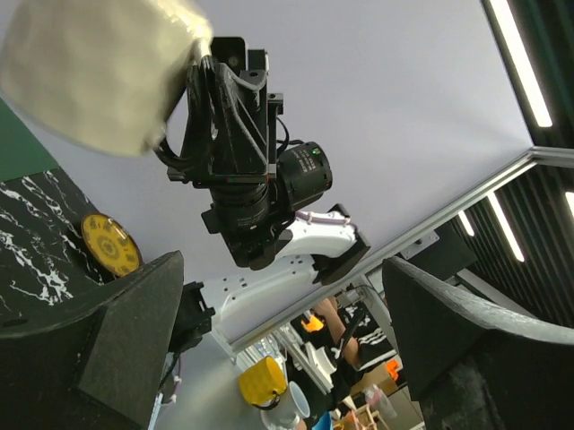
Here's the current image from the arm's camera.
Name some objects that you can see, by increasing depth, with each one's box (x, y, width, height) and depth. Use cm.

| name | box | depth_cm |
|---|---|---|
| yellow round plate | [82, 213, 61, 64] | 68.0 |
| yellow container | [239, 357, 48, 49] | 79.1 |

